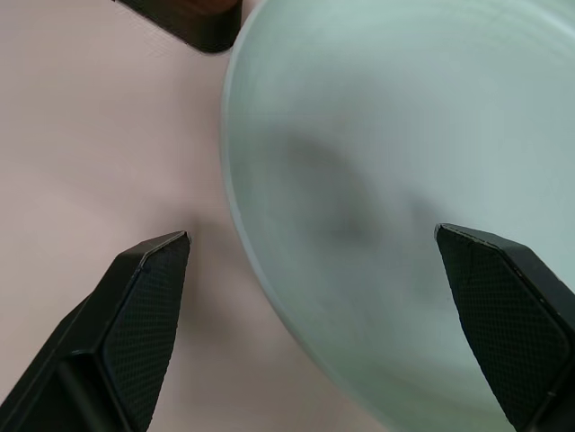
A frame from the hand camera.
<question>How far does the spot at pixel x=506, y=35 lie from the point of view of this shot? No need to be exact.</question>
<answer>It's about 16 cm away.</answer>
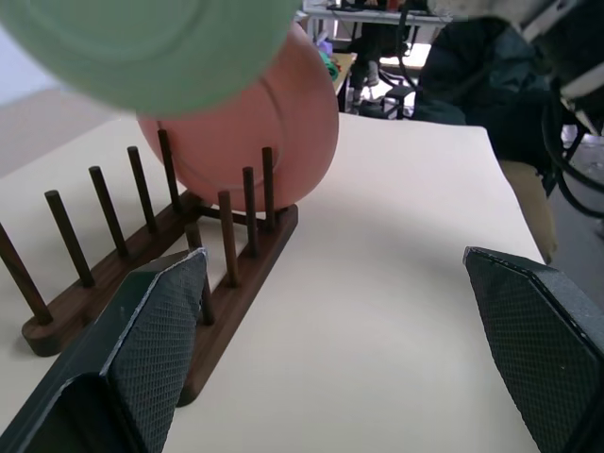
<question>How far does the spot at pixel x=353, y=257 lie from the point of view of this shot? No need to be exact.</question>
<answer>It's about 33 cm away.</answer>
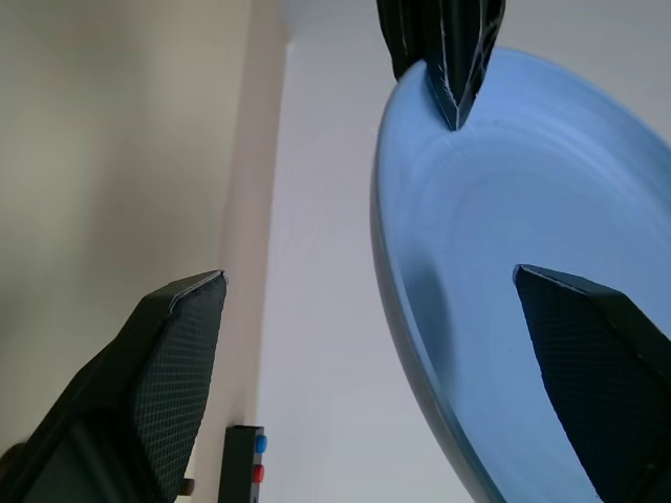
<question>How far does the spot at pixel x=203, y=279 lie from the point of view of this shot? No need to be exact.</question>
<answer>It's about 9 cm away.</answer>
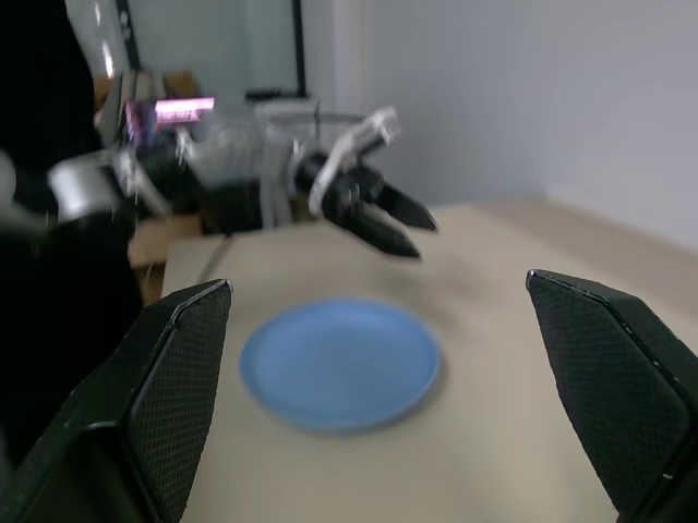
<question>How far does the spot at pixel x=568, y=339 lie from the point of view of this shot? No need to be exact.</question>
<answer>It's about 9 cm away.</answer>
